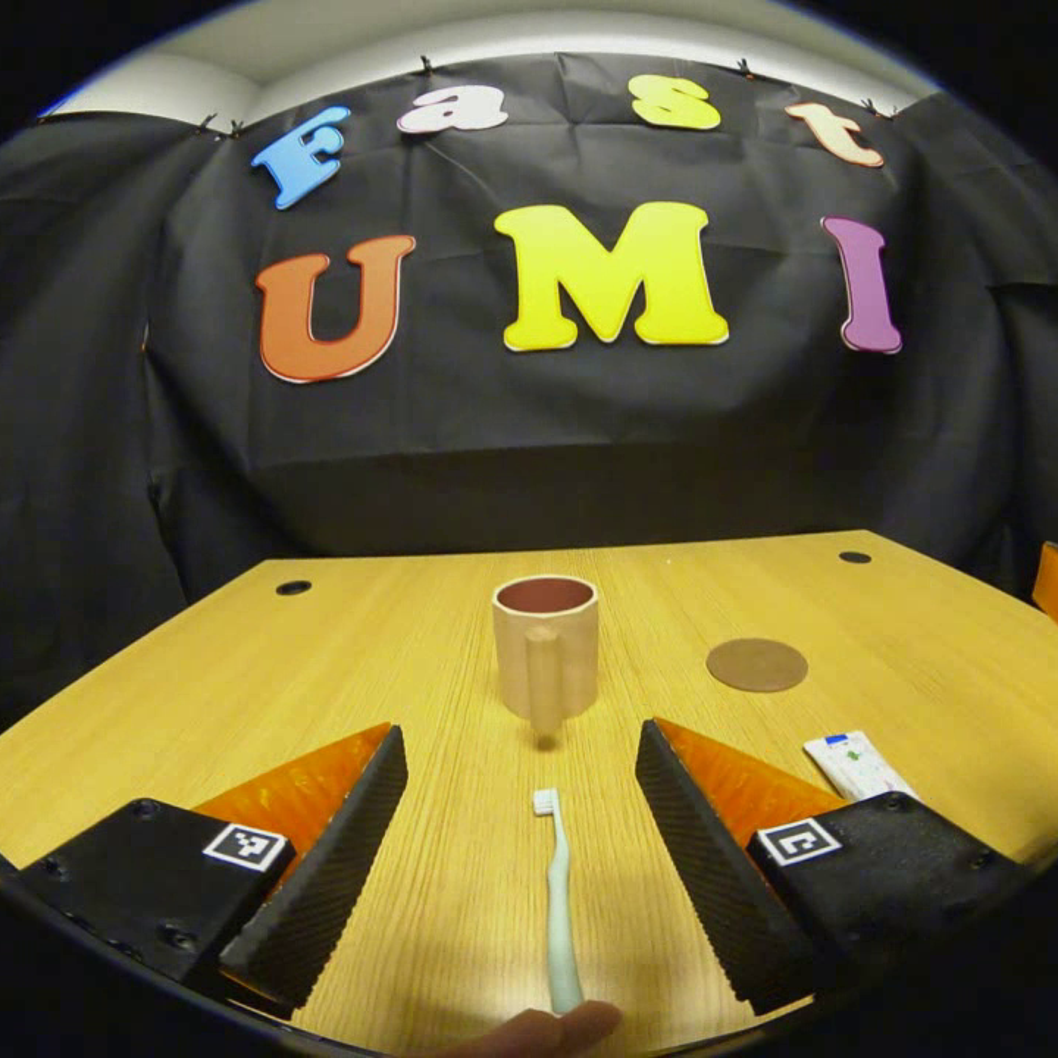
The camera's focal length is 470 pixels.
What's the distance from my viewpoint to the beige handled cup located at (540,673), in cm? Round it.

25 cm.

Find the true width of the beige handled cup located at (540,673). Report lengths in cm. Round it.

6 cm.

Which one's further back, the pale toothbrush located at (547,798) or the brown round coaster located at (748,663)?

The brown round coaster.

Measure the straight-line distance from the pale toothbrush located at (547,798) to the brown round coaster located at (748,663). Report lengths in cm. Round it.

21 cm.

